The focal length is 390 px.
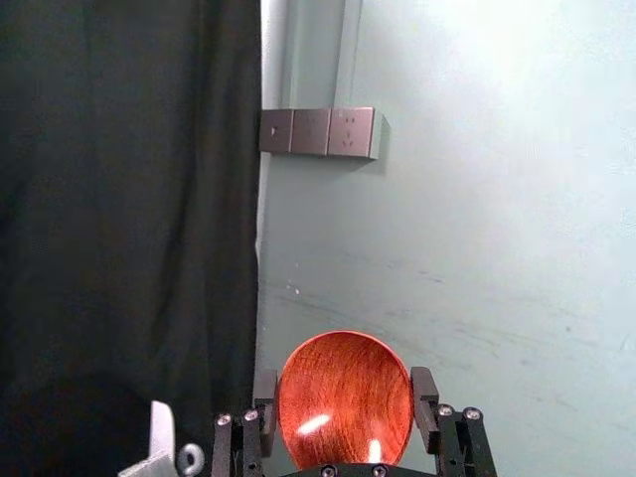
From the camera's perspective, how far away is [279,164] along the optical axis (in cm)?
87.3

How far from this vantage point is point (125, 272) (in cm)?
75.7

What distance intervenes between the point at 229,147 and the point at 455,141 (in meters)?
0.459

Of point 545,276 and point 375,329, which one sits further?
point 375,329

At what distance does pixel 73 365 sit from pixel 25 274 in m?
0.196

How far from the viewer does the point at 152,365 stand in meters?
0.829

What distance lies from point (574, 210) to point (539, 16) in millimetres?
292

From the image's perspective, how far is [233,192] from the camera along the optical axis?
85.6 centimetres

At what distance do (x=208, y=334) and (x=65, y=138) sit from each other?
49.4 centimetres

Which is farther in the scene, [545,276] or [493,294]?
[493,294]

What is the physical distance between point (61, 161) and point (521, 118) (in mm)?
743

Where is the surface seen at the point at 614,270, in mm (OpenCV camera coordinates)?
(421, 44, 548)

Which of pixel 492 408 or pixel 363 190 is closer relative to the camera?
pixel 492 408

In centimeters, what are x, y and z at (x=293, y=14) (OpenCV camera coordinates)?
(-5.0, -47.8, 82.4)

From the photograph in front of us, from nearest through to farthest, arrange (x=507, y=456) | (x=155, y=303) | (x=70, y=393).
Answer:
(x=507, y=456) < (x=70, y=393) < (x=155, y=303)

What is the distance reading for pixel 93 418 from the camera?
646 millimetres

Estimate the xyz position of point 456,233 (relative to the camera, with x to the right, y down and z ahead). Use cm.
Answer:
(23.8, -1.1, 66.7)

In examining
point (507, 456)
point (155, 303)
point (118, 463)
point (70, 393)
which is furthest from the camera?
point (155, 303)

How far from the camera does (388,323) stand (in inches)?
29.54

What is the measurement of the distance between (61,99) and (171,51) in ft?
0.694

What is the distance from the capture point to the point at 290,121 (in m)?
0.807

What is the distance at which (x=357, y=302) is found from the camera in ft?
2.576

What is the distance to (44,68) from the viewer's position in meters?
0.601
